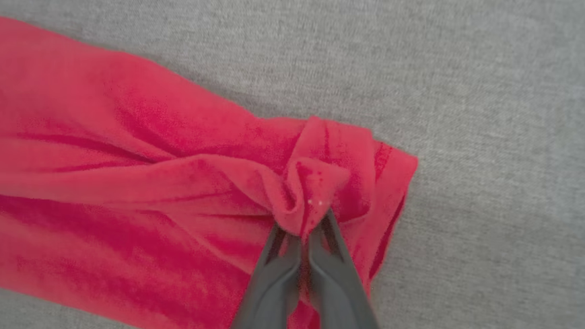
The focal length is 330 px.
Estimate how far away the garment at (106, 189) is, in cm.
13.9
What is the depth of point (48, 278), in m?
0.141
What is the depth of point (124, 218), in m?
0.138
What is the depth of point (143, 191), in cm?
12.6
